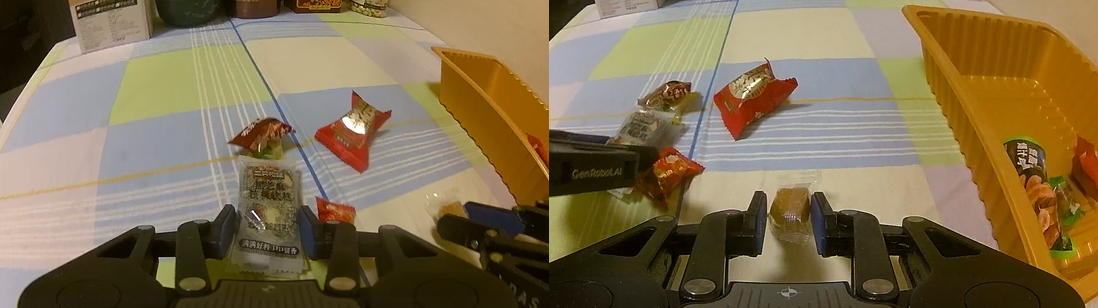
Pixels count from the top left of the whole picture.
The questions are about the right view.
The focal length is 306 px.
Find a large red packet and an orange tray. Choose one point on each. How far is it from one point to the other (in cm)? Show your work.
Large red packet: at (751, 97), depth ≈ 23.7 cm
Orange tray: at (972, 57), depth ≈ 26.6 cm
Difference in the image plane ≈ 22.4 cm
Depth difference = 26.6 - 23.7 = 2.9 cm
Distance = sqrt(difference in the image plane^2 + depth difference^2) = sqrt(22.4^2 + 2.9^2) = 22.6 cm
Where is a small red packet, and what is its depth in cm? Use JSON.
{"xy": [669, 174], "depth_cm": 19.7}
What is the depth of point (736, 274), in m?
0.159
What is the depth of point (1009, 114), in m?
0.235
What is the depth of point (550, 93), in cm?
31.5
